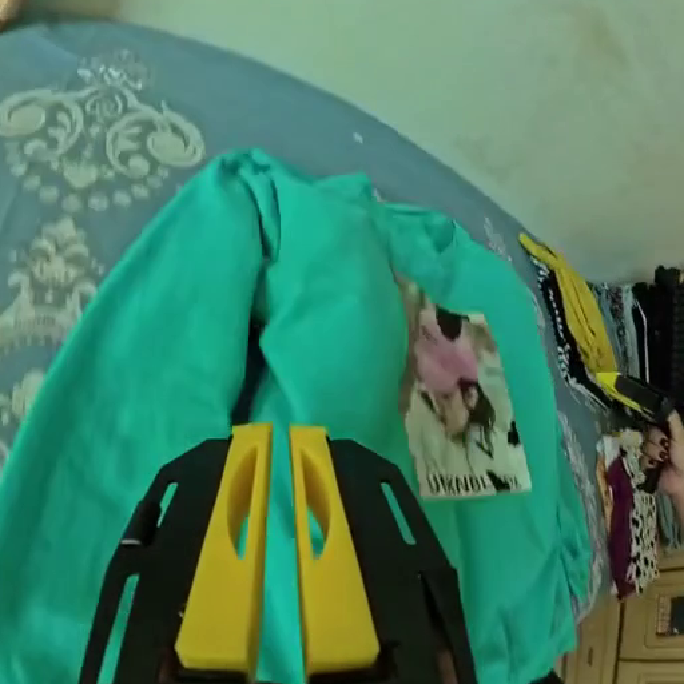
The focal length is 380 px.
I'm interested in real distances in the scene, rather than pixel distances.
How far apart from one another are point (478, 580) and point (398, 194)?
598mm

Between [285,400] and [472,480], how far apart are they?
0.932 feet

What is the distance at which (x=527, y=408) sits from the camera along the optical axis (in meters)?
0.61

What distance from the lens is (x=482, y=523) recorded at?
16.59 inches

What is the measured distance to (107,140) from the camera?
34.6cm

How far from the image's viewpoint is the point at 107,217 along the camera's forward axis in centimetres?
30.2

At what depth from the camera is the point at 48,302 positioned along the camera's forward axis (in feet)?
0.77

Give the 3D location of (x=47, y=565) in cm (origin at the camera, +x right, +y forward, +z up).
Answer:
(-17.8, 15.1, -12.7)

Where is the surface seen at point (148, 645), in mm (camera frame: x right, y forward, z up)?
(-33, 44, -52)

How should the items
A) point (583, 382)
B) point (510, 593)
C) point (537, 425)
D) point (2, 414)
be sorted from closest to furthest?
point (2, 414)
point (510, 593)
point (537, 425)
point (583, 382)

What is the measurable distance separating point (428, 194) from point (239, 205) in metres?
0.47

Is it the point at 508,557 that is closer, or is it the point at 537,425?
the point at 508,557

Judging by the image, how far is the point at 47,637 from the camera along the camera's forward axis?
0.398ft

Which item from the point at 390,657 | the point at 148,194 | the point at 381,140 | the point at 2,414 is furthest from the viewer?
the point at 381,140

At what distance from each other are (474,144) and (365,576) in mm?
1032

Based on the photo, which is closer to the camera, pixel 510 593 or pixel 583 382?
pixel 510 593

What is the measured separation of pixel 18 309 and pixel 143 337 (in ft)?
0.34

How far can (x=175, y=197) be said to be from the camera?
13.66 inches

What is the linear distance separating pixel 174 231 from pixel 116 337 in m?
0.12

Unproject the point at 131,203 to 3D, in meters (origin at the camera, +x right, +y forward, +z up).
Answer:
(-0.194, 0.325, 0.146)

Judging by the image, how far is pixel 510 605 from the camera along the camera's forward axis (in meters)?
0.39

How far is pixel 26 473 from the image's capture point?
16.9cm
